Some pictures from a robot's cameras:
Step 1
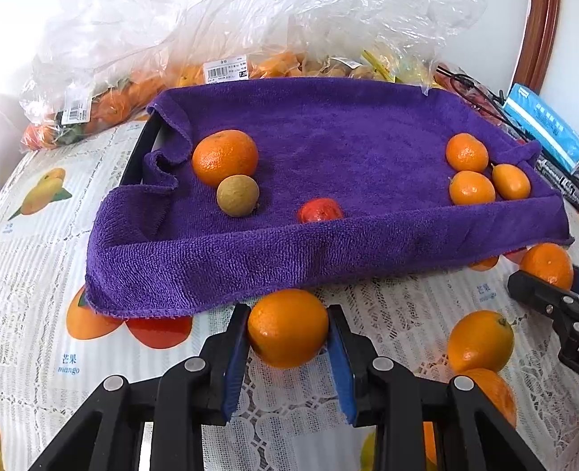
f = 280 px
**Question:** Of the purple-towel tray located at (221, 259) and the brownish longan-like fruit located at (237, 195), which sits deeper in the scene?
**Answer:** The brownish longan-like fruit is farther.

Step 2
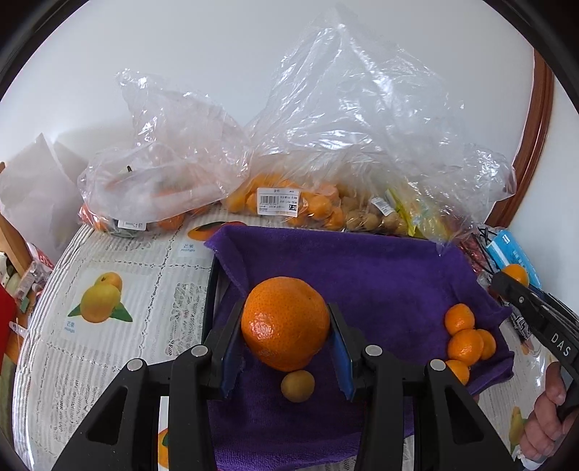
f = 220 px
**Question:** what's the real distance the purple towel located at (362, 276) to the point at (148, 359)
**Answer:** Close to 23.6cm.

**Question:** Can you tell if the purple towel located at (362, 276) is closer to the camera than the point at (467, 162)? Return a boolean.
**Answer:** False

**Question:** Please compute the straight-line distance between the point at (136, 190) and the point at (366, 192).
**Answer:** Roughly 29.7cm.

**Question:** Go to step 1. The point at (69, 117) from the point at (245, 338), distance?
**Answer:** Looks like 29.9cm.

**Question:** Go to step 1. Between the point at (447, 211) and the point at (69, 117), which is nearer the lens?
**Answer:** The point at (447, 211) is closer to the camera.

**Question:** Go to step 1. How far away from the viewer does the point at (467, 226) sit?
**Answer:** Depth: 13.0cm.

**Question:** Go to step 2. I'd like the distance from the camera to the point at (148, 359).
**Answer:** Close to 14.4cm.

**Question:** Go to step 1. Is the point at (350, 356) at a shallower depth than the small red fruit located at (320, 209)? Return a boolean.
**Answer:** True

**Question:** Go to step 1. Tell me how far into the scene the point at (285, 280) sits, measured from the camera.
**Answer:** The depth is 11.9cm.

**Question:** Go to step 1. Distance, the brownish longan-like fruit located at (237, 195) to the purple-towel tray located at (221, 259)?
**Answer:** That's roughly 5.1cm.

